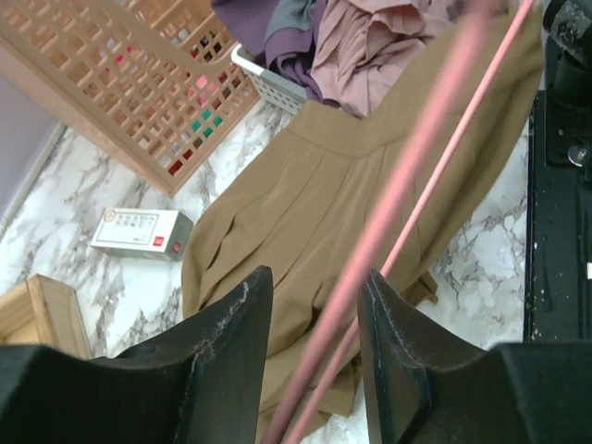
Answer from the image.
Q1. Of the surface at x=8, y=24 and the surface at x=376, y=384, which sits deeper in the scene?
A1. the surface at x=8, y=24

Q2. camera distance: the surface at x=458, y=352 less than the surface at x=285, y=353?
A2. yes

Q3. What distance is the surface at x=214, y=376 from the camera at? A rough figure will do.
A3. 7 centimetres

